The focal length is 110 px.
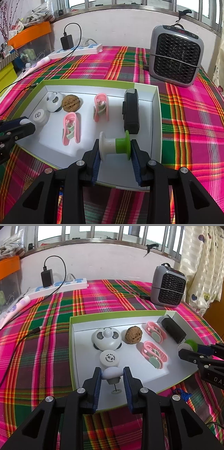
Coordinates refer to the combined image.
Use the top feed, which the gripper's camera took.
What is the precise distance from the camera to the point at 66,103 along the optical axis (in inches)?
6.31

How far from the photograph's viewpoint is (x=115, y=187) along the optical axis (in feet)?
0.247

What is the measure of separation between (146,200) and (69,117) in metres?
0.154

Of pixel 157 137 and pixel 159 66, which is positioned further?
pixel 159 66

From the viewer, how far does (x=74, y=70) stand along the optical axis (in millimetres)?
284

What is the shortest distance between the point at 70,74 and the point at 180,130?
0.939 feet

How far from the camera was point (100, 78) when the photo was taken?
24.3 cm

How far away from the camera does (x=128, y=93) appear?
0.160 metres

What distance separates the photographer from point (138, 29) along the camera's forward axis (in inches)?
15.06

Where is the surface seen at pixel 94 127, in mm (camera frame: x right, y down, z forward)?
(-25, 23, 156)

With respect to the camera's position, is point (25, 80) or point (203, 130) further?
point (25, 80)

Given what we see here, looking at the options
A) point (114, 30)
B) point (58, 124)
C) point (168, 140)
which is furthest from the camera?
point (114, 30)

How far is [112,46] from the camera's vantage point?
0.430m

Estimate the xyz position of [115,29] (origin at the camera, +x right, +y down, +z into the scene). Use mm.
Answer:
(11, -397, 407)

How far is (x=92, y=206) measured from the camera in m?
0.087

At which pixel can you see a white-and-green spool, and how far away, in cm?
[115,146], 10.6 cm

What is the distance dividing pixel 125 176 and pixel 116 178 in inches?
0.43

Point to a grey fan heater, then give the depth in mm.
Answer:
(175, 56), 166 mm

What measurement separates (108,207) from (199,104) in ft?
0.819
